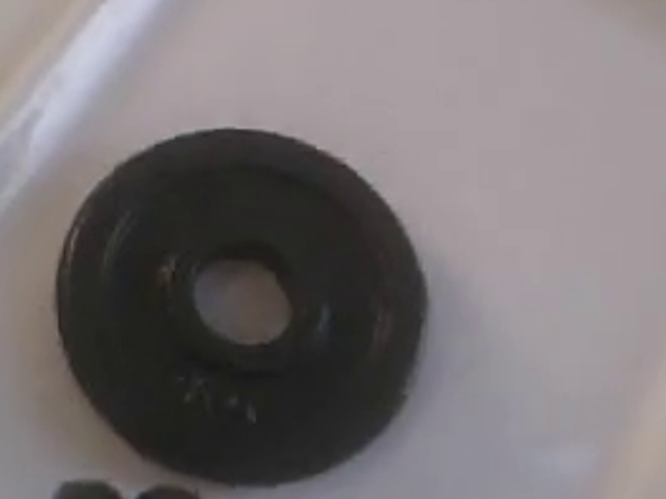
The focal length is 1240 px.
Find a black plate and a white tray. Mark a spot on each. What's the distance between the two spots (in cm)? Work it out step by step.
Black plate: pixel (244, 305), depth ≈ 31.8 cm
White tray: pixel (586, 176), depth ≈ 34.2 cm
Gap in the image plane ≈ 10.1 cm
Depth gap = 34.2 − 31.8 = 2.4 cm
Straight-line distance = √(gap in the image plane² + depth gap²) = √(10.1² + 2.4²) = 10.4 cm
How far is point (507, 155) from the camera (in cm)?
34.3
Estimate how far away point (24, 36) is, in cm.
35.0
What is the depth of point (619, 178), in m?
0.343
